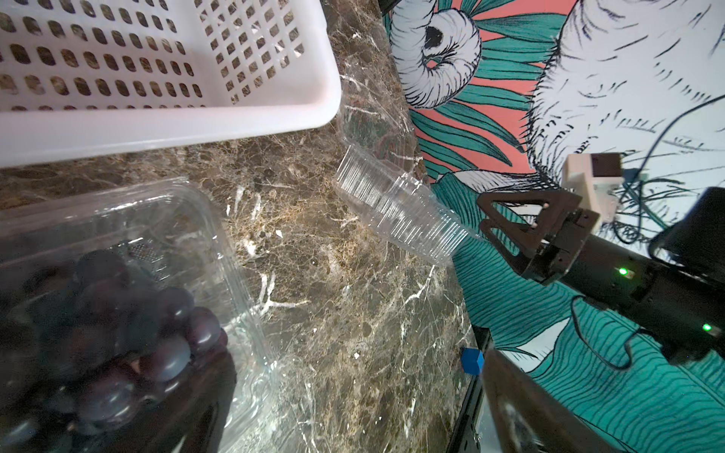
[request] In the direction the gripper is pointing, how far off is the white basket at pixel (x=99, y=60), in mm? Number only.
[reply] 126
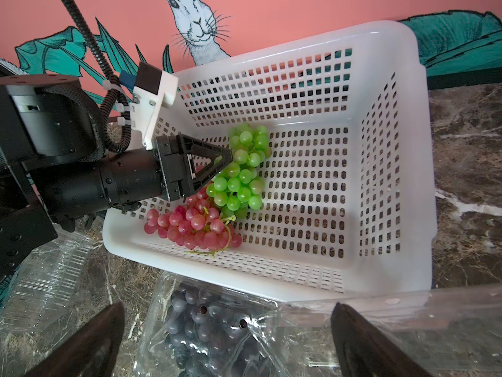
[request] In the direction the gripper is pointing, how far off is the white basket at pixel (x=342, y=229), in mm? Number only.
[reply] 156
